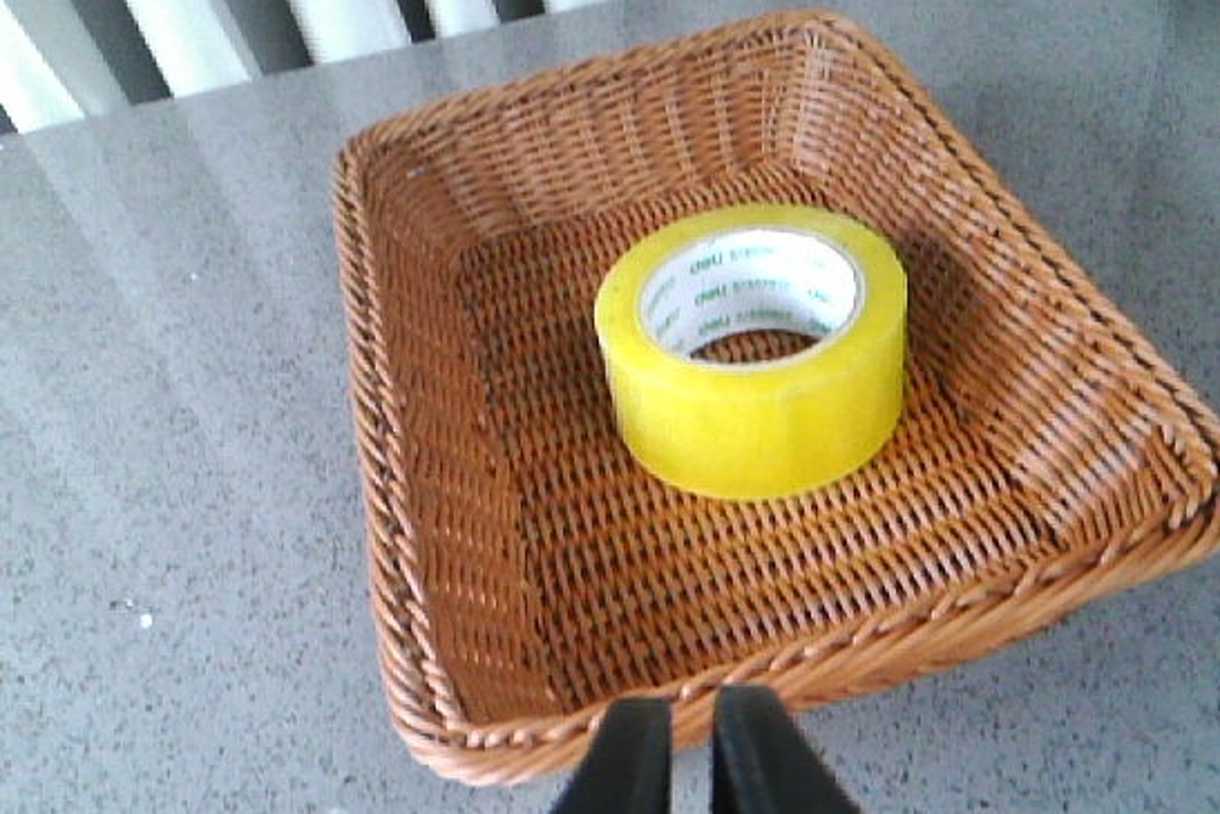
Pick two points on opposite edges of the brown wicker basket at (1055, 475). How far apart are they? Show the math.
True span ≈ 23.5 cm
Edges: (364, 475), (1088, 283)
Span in the image = √((1088 − 364)² + (475 − 283)²) = 749 px
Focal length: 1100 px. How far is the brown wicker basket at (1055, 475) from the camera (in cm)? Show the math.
Depth = focal length × true span / span in the image = 1100 × 23.5 / 749 = 34.5 cm
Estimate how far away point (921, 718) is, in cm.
33.2
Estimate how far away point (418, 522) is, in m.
0.330
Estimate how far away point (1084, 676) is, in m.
0.335
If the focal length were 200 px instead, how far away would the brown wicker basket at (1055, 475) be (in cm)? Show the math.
Depth = focal length × true span / span in the image = 200 × 23.5 / 749 = 6.3 cm
